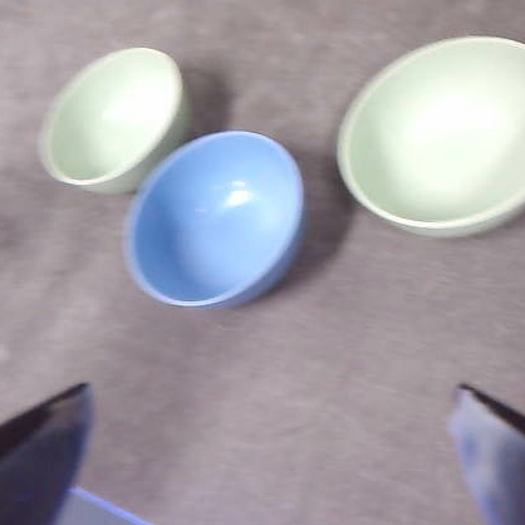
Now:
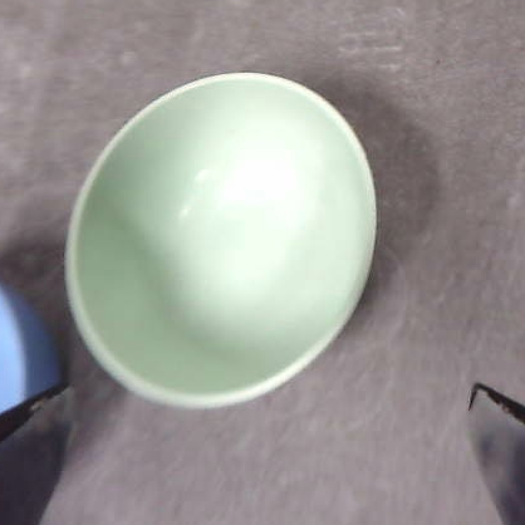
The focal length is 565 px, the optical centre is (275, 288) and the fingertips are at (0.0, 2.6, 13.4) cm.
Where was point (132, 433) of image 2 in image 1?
[341, 276]
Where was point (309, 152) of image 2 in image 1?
[523, 97]
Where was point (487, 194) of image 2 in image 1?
out of view
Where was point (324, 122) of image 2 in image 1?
out of view
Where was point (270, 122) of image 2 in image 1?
[499, 75]
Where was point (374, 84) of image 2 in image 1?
out of view
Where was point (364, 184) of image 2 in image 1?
out of view
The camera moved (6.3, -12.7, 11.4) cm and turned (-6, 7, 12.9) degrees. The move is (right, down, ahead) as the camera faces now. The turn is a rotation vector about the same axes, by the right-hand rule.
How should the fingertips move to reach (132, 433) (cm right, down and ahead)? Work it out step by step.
Match in image 1: (341, 276)
Lens distortion: small
Corrected for the turn = (341, 276) rotated by (6, -7, -12.9) degrees = (261, 210)
Disparity in y = 210 - 433 = -223 px
Pixels from centre = 210 - 288 = -78 px
Depth = (focal length * move down - pixels from centre * move ahead) / disparity = (565 * (-12.7) - (-78) * 11.4) / (-223) = (-7175.5 - (-889.2)) / (-223) = -6286.3 / (-223) = 28.2 cm
Right of the camera = (x - centre x) * depth / focal length = (132 - 275) * 28.2 / 565 = -7.1 cm
Down from the camera = (y - centre y) * depth / focal length = (433 - 288) * 28.2 / 565 = 7.2 cm
From the fingertips = (right, down, depth) - fingertips = (-7.1, 7.2, 28.2) - (0.0, 2.6, 13.4) = (-7.1, 4.6, 14.8) cm
Between the fingers? no
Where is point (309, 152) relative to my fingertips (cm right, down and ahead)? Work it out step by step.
Match in image 1: (523, 97)
Lens distortion: small
Corrected for the turn = (523, 97) rotated by (6, -7, -12.9) degrees = (399, -6)
Disparity in y = -6 - 152 = -158 px
Pixels from centre = -6 - 288 = -294 px
Depth = (focal length * move down - pixels from centre * move ahead) / disparity = (565 * (-12.7) - (-294) * 11.4) / (-158) = (-7175.5 - (-3351.6)) / (-158) = -3823.9 / (-158) = 24.2 cm
Right of the camera = (x - centre x) * depth / focal length = (309 - 275) * 24.2 / 565 = 1.5 cm
Down from the camera = (y - centre y) * depth / focal length = (152 - 288) * 24.2 / 565 = -5.8 cm
From the fingertips = (right, down, depth) - fingertips = (1.5, -5.8, 24.2) - (0.0, 2.6, 13.4) = (1.5, -8.4, 10.8) cm
Between the fingers? no
